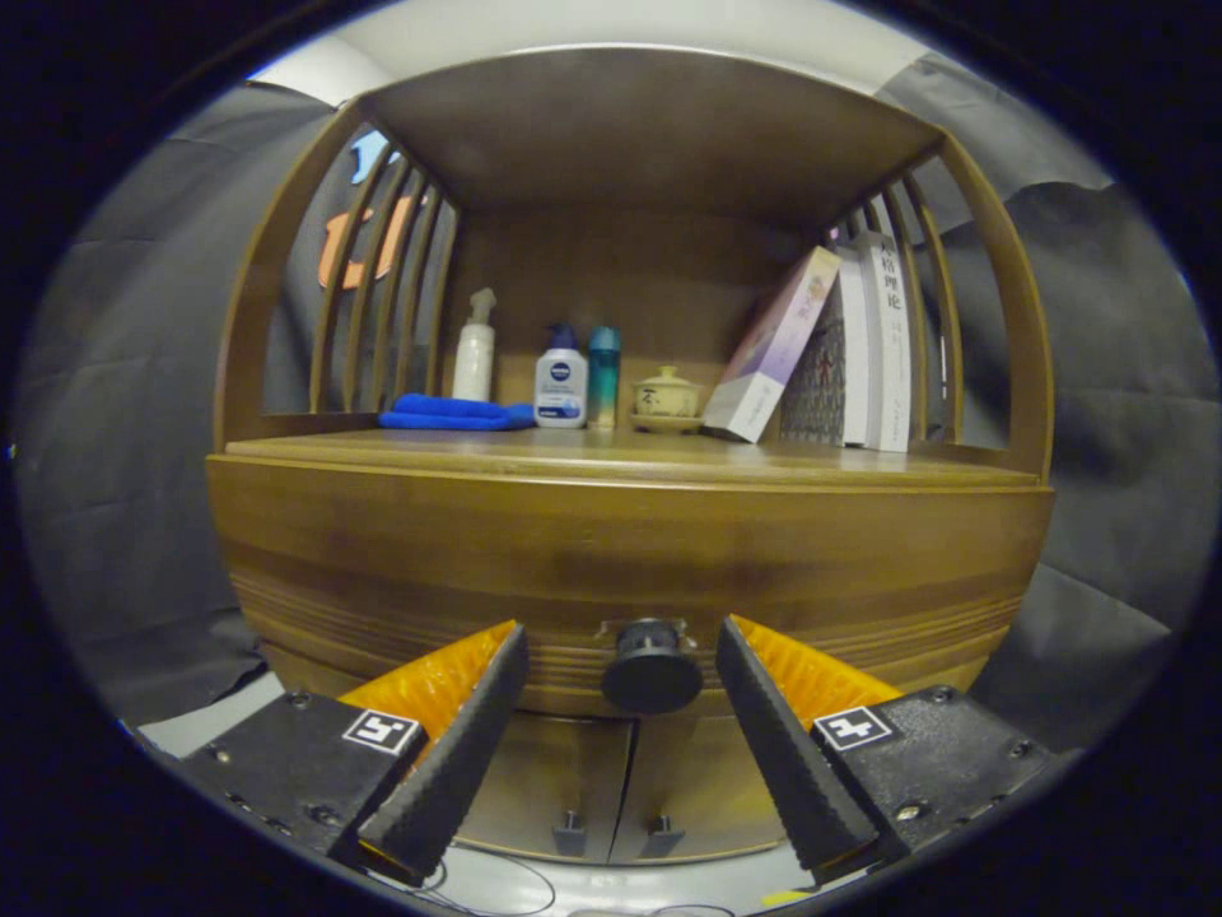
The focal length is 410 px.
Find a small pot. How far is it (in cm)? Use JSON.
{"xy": [666, 396], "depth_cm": 41.3}
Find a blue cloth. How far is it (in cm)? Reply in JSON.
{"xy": [400, 415], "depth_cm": 34.7}
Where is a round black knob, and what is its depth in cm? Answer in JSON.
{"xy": [654, 679], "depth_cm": 13.0}
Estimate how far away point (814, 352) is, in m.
0.400
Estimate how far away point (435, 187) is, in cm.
34.2
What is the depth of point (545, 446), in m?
0.232
